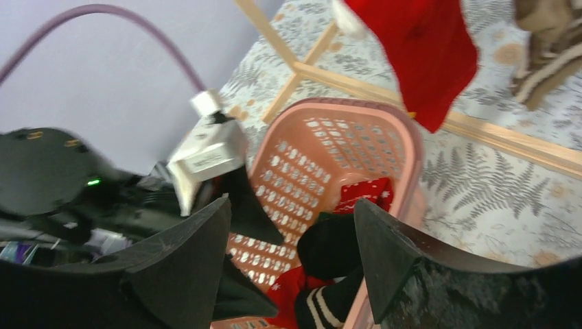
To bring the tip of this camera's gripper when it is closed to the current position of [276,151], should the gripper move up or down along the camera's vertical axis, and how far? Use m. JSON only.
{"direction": "up", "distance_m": 0.040}

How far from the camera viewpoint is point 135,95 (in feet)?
2.439

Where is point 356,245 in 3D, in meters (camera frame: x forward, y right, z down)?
(0.365, 0.077, 0.095)

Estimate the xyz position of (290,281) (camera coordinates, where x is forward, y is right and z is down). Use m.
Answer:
(0.405, -0.004, 0.155)

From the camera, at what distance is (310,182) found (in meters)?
0.456

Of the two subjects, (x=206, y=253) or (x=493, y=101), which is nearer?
(x=206, y=253)

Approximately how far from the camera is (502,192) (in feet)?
1.206

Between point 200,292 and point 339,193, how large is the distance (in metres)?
0.396

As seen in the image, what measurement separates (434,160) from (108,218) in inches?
15.95

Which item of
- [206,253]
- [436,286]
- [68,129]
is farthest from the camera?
[68,129]

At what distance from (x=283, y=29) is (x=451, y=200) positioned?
1.988 feet

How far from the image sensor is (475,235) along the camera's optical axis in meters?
0.365

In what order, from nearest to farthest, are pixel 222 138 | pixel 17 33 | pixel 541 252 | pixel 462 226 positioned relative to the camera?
pixel 222 138
pixel 541 252
pixel 462 226
pixel 17 33

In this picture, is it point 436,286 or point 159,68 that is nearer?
point 436,286

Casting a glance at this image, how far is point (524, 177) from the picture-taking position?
0.361m

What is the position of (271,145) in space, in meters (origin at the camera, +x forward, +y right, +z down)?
(0.384, -0.029, -0.029)

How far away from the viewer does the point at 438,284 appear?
0.063 meters

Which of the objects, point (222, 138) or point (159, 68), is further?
point (159, 68)

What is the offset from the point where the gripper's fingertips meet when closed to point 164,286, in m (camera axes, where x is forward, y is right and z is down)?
(-0.075, -0.032, 0.012)

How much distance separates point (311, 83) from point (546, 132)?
406 mm

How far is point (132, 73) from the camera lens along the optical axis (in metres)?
0.718

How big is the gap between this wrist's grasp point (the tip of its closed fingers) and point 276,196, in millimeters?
268

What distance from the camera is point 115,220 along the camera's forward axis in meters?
0.239

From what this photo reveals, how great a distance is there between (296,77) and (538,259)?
0.510 m

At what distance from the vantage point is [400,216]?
259mm

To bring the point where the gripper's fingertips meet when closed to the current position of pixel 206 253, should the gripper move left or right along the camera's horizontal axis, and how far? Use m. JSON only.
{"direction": "left", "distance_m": 0.031}

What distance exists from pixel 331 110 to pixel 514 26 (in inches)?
13.43
